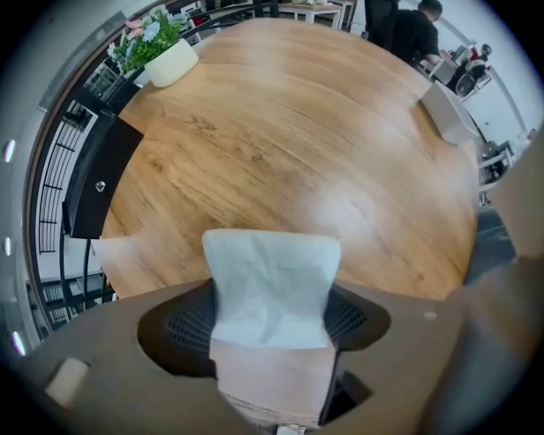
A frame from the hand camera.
- camera range to the surface at [153, 147]: 162 mm
- depth to the surface at [273, 111]: 156 mm
- distance the surface at [273, 111] to the surface at [311, 229]: 166 mm
- the surface at [152, 165] distance to camera: 159 mm
- the surface at [311, 229] z distance from camera: 143 mm
- the surface at [174, 218] distance from viewpoint: 151 mm
- range to the surface at [177, 225]: 150 mm
- camera depth of the surface at [284, 194]: 147 mm
